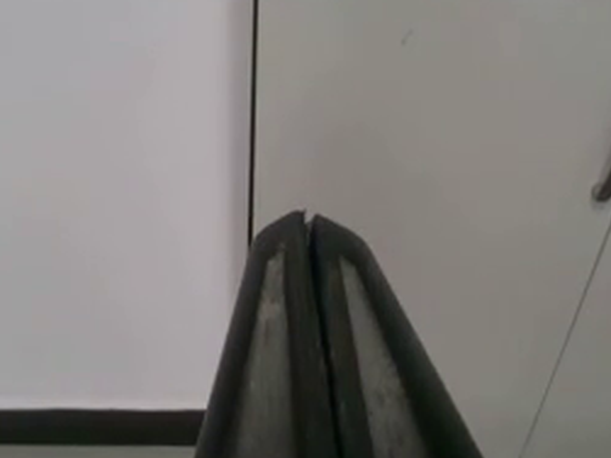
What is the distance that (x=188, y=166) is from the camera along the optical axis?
78.6 cm

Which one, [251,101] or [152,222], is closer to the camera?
[251,101]

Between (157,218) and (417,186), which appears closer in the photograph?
(417,186)

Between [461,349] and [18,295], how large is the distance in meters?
0.517

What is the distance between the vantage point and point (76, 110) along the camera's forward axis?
0.740 metres

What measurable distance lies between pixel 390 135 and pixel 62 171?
42.5cm

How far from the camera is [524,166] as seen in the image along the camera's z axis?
493 mm

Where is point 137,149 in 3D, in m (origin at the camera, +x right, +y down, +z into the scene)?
(-0.164, -0.076, 0.770)

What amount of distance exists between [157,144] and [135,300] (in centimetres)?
20.6

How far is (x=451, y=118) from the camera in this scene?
0.466m

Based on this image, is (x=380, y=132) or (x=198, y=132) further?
(x=198, y=132)

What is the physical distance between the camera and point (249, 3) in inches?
15.92

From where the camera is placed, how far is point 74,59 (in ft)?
2.332

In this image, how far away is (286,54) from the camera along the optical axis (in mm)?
427

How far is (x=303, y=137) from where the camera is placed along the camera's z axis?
0.459m

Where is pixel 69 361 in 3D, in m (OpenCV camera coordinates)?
(-0.285, 0.160, 0.936)

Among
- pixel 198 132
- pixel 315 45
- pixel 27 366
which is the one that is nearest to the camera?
pixel 315 45

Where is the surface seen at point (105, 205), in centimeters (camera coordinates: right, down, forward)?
(-20.5, -2.3, 80.6)

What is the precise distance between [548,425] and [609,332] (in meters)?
0.107

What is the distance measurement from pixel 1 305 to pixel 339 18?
0.612 metres

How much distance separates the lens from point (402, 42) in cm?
43.3

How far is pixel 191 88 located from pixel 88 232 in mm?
200

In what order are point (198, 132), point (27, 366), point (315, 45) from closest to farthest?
1. point (315, 45)
2. point (198, 132)
3. point (27, 366)
